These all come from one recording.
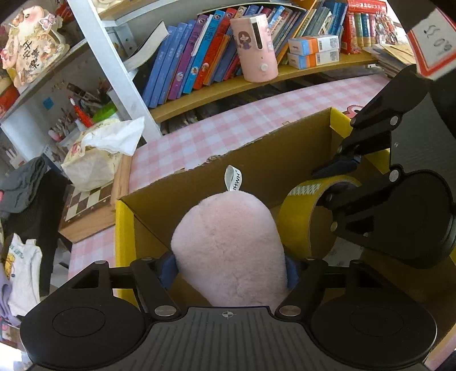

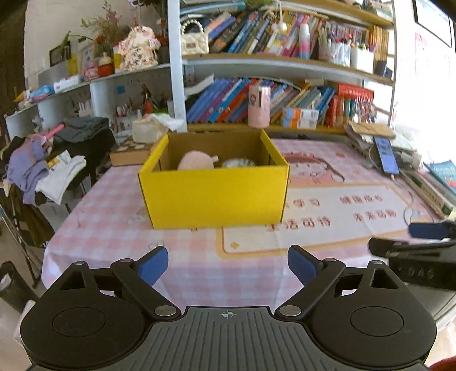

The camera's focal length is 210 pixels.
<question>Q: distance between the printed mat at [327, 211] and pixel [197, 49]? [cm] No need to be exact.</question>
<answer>68 centimeters</answer>
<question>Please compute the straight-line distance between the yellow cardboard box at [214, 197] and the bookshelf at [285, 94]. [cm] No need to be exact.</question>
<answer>66 centimeters</answer>
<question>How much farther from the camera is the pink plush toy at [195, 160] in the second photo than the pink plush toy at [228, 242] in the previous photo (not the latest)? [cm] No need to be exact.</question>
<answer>35 centimeters</answer>
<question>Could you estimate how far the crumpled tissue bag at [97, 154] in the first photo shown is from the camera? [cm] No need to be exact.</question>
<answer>28 centimeters</answer>
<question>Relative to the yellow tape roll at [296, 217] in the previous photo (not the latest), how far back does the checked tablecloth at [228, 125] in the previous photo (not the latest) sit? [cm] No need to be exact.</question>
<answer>27 centimeters</answer>
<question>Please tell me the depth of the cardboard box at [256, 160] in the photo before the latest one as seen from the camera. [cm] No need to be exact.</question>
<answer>20 centimeters</answer>
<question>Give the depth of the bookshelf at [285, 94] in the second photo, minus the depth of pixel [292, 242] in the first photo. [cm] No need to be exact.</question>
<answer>63 centimeters</answer>
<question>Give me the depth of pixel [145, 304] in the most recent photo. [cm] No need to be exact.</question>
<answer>6 centimeters</answer>
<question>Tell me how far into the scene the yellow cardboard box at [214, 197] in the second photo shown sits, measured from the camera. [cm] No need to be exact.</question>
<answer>34 centimeters</answer>
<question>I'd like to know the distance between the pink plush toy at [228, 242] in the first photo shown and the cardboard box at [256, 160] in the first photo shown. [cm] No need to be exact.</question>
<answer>11 centimeters</answer>
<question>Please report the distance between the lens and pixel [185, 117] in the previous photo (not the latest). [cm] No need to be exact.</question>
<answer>53 centimeters</answer>
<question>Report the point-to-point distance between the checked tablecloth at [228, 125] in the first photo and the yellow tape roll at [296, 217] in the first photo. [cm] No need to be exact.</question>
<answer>32 centimeters</answer>
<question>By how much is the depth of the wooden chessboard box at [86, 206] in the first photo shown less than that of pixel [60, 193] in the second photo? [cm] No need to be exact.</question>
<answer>21 centimeters</answer>
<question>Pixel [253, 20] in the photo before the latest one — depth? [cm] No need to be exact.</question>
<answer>32 centimeters</answer>
